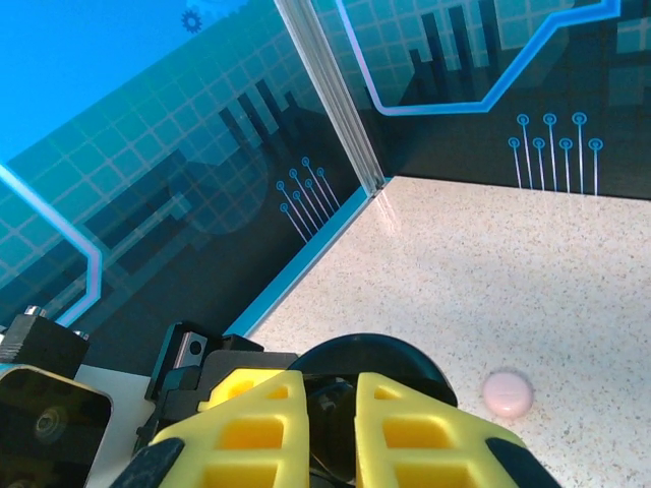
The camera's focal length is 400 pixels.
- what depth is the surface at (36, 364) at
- about 11.8 cm
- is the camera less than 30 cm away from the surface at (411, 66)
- no
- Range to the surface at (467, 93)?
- about 60.5 cm
